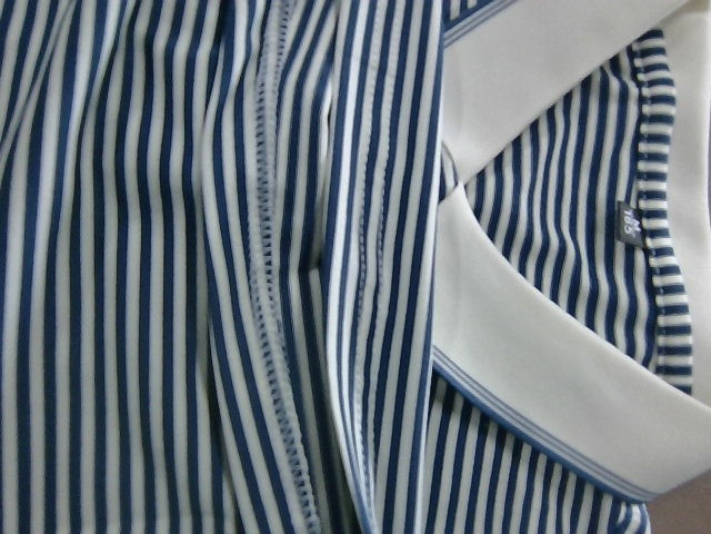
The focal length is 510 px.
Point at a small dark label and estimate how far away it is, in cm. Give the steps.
Pixel: (628, 228)
Endpoints: (629, 205), (629, 244)
Apparent span = 244 - 205 = 39 px
Real span ~ 1.4 cm
Distance = focal length * real span / apparent span = 510 * 1.4 / 39 = 18.3 cm
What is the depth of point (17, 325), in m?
0.135
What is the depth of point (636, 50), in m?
0.187
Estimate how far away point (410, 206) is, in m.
0.156
